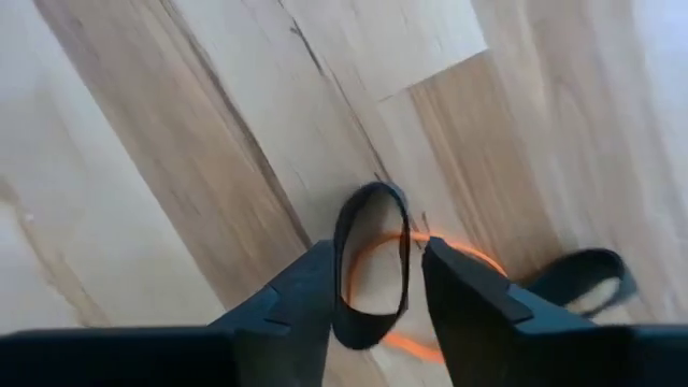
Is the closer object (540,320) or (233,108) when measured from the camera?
(540,320)

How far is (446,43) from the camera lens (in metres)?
0.121

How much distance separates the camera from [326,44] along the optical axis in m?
0.120

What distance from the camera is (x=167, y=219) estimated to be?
0.130 m

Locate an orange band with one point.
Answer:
(435, 234)

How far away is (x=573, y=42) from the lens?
0.122m

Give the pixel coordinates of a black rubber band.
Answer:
(370, 263)

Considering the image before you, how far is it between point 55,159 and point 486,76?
15.7 centimetres

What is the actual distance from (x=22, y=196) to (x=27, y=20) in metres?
0.061

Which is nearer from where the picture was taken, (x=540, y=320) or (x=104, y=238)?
(x=540, y=320)

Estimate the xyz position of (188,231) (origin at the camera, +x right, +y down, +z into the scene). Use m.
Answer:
(-0.061, 0.014, 0.132)

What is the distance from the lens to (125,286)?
135 mm

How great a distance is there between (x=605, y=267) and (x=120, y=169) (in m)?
0.187

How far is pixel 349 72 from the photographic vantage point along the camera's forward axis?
122 mm

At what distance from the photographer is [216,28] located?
117 mm

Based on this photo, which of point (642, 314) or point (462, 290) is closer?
point (462, 290)

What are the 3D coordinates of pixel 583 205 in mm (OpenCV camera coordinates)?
(90, 5, 135)

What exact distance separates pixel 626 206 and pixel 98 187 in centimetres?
20.0

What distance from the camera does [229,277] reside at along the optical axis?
136mm
